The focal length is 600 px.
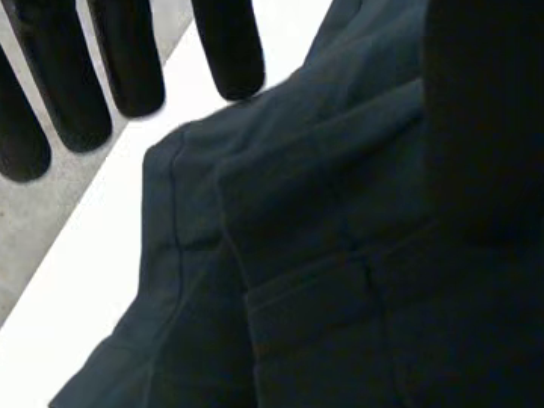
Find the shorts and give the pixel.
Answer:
(399, 372)

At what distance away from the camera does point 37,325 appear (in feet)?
1.354

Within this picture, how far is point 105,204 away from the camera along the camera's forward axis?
49.1 cm

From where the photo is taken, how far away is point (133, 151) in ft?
1.765

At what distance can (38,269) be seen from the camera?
20.71 inches

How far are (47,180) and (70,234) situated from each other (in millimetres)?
80

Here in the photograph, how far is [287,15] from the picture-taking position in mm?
434

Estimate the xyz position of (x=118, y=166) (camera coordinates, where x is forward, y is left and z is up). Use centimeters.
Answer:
(54.1, 14.3, 3.4)

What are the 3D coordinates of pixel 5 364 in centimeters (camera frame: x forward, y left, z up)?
(41.5, 19.6, -11.9)

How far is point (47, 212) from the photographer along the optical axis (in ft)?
1.830

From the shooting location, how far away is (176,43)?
2.425 feet

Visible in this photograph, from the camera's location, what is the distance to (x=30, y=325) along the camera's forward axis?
16.80 inches
